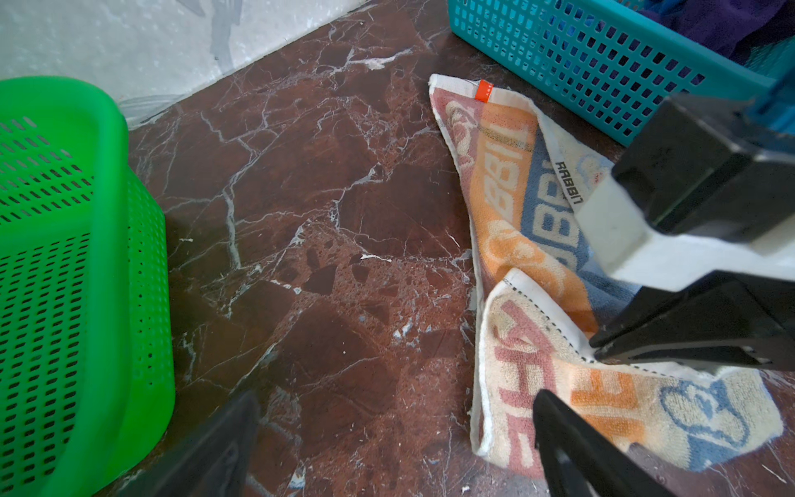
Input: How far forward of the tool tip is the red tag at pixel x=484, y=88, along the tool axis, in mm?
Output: approx. 295mm
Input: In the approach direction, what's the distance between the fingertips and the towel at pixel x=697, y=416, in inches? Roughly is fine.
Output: approx. 2in
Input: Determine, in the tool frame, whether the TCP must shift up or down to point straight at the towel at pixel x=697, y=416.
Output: down
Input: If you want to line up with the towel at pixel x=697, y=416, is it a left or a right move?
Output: right
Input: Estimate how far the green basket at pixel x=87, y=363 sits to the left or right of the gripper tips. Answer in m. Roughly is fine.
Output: 0.13m to the left
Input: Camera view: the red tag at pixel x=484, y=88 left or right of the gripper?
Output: right
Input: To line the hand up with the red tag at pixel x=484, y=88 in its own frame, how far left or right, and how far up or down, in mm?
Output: 105mm to the right and 96mm up
